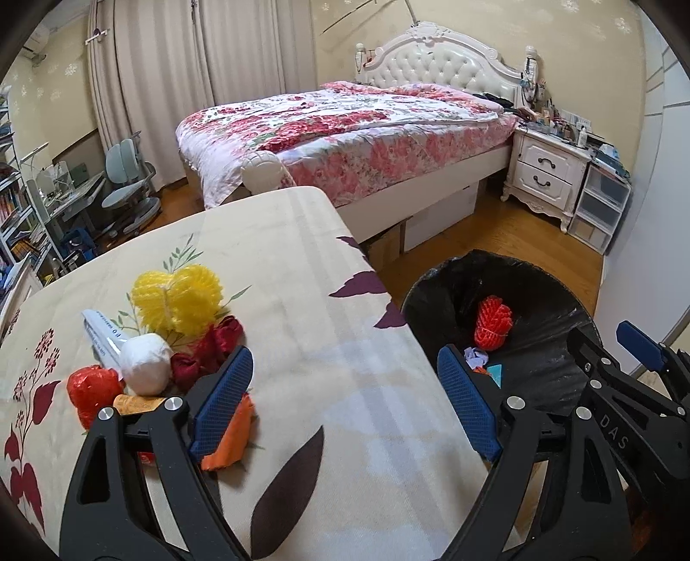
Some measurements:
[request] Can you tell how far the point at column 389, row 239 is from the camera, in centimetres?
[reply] 105.8cm
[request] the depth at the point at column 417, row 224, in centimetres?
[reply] 115.2cm
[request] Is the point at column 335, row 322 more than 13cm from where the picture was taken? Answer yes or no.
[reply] Yes
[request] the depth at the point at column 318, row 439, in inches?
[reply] 5.1in
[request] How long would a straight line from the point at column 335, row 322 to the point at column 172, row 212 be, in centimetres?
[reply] 230.1cm
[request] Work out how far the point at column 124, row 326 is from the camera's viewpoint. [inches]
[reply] 7.4in
